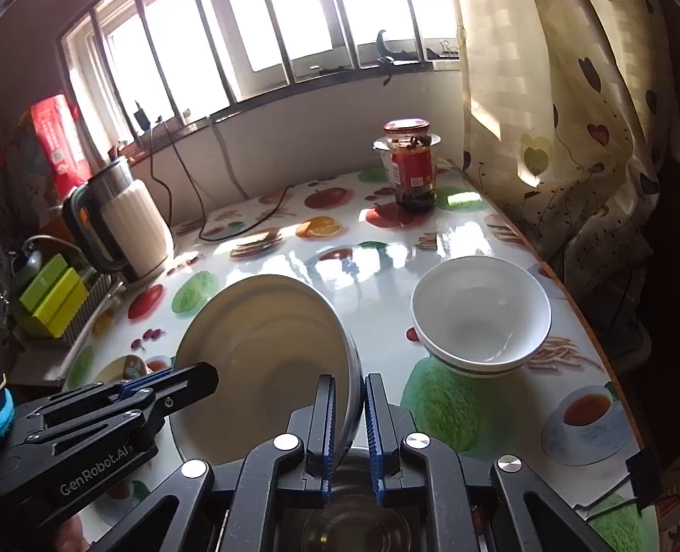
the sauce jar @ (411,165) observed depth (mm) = 392
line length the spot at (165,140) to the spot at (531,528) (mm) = 818
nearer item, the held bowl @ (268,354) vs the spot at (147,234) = held bowl @ (268,354)
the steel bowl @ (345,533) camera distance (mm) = 142
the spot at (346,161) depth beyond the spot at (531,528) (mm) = 602
